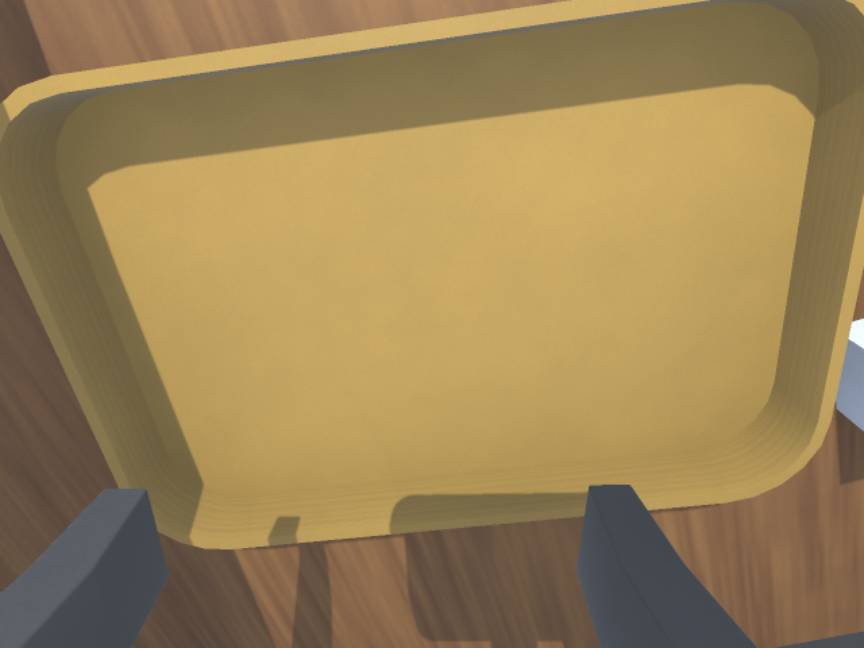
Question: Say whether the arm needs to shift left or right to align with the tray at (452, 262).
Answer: Right

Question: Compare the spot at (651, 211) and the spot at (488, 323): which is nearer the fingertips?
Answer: The spot at (488, 323)

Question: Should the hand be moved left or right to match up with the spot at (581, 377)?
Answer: Right

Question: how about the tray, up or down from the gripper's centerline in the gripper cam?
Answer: Up

